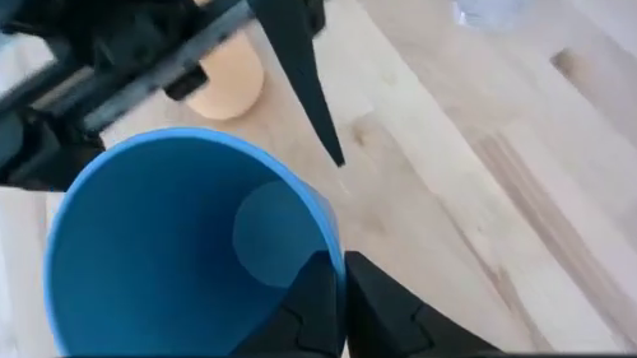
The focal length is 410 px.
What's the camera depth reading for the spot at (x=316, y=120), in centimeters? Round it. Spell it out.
eighteen centimetres
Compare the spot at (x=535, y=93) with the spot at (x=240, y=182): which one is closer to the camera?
the spot at (x=240, y=182)
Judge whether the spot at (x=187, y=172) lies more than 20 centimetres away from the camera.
nope
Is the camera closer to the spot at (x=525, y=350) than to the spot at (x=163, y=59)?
nope
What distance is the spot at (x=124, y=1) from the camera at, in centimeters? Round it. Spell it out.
seventeen centimetres
